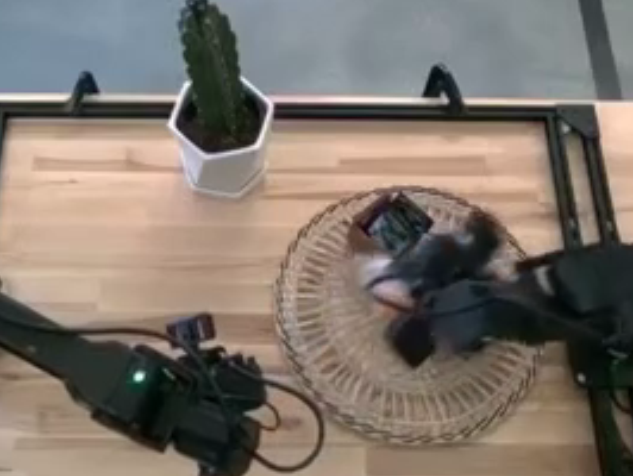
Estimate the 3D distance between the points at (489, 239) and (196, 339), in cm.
34.9
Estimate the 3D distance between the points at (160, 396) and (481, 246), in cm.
39.3
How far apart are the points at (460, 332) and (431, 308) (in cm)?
12.1
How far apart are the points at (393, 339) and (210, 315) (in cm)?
20.4
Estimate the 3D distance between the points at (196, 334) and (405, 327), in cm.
22.8
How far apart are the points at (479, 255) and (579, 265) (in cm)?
15.1
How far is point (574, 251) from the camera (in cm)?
72.0
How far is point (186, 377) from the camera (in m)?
0.72
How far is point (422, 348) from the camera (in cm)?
81.6
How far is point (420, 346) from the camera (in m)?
0.81
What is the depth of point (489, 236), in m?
0.86
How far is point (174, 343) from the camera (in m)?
0.85
